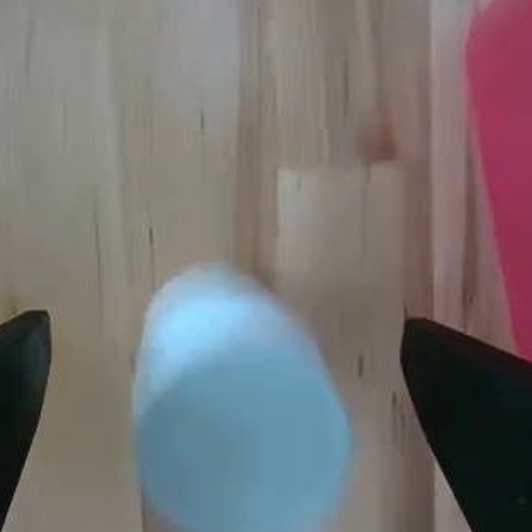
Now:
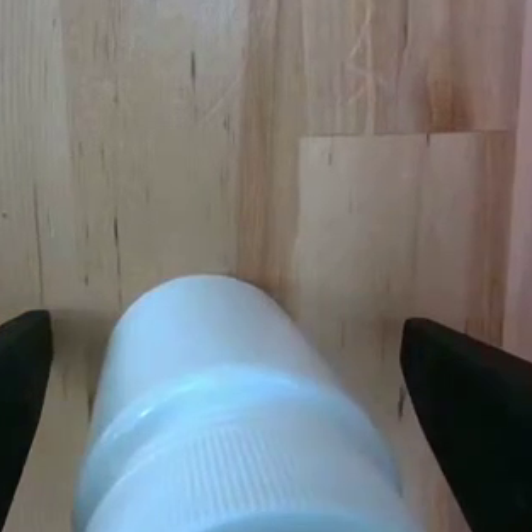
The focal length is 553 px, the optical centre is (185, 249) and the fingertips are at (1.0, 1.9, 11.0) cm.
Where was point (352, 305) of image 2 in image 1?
[319, 286]
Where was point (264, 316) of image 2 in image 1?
[254, 299]
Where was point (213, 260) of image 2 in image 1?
[218, 253]
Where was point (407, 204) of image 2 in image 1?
[356, 216]
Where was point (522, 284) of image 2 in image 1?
[445, 272]
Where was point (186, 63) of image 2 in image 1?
[197, 116]
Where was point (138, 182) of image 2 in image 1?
[166, 200]
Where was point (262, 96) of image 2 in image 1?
[251, 134]
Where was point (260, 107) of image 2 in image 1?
[250, 143]
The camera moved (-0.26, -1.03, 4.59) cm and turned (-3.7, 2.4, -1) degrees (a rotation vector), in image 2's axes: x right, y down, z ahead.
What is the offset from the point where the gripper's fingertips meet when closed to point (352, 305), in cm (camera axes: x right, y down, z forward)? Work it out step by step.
Same point in image 1: (319, 286)
Lens distortion: small
Corrected for the turn = (319, 286) rotated by (3.7, -2.4, 1) degrees = (294, 252)
Parallax in x = 294 − 352 = -58 px
Pixels from centre = 294 − 185 = 109 px
Depth = (focal length × move right − pixels from centre × move ahead) / parallax = (553 × (-0.26) − 109 × 4.59) / (-58) = (-143.78 − 500.31) / (-58) = -644.09 / (-58) = 11.1 cm
Right of the camera = (x − centre x) × depth / focal length = (352 − 185) × 11.1 / 553 = 3.4 cm
Down from the camera = (y − centre y) × depth / focal length = (305 − 249) × 11.1 / 553 = 1.1 cm
From the fingertips = (right, down, depth) − fingertips = (3.4, 1.1, 11.1) − (1.0, 1.9, 11.0) = (2.4, -0.8, 0.1) cm
Between the fingers? maybe
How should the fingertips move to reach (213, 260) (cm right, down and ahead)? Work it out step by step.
Same point in image 1: (218, 253)
Lens distortion: small
Corrected for the turn = (218, 253) rotated by (3.7, -2.4, 1) degrees = (195, 218)
Parallax in y = 218 − 260 = -42 px
Pixels from centre = 218 − 249 = -31 px
Depth = (focal length × move down − pixels from centre × move ahead) / parallax = (553 × (-1.03) − (-31) × 4.59) / (-42) = (-569.59 − (-142.29)) / (-42) = -427.3 / (-42) = 10.2 cm
Right of the camera = (x − centre x) × depth / focal length = (213 − 185) × 10.2 / 553 = 0.5 cm
Down from the camera = (y − centre y) × depth / focal length = (260 − 249) × 10.2 / 553 = 0.2 cm
From the fingertips = (right, down, depth) − fingertips = (0.5, 0.2, 10.2) − (1.0, 1.9, 11.0) = (-0.5, -1.7, -0.8) cm
Between the fingers? no
